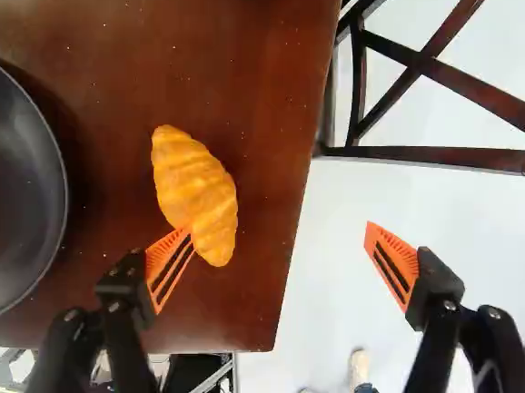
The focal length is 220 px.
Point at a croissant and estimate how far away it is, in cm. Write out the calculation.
Pixel: (194, 186)
Endpoints: (152, 147), (234, 235)
Span in pixels = √((234 − 152)² + (235 − 147)²) = 120 px
Physical span ≈ 11.1 cm
Depth = focal length × physical span ÷ span in pixels = 220 × 11.1 ÷ 120 = 20.4 cm
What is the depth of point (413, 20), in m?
0.956
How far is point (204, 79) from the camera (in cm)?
21.9
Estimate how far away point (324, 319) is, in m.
1.134
